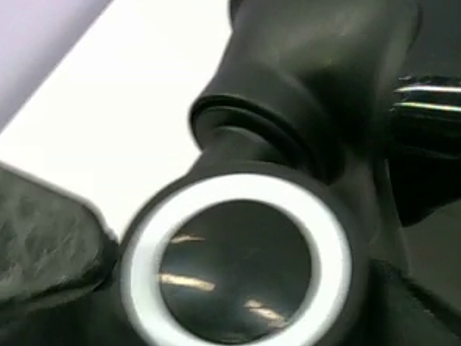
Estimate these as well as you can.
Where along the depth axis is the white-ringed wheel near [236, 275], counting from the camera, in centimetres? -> I'd estimate 11.9 cm.
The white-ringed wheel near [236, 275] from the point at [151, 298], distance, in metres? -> Best guess: 0.017 m.
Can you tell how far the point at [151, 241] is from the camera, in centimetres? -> I'd estimate 12.4 cm.
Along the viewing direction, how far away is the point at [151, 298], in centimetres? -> Its depth is about 11.6 cm.
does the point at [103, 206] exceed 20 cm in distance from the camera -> Yes
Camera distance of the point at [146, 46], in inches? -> Its depth is about 27.1 in.
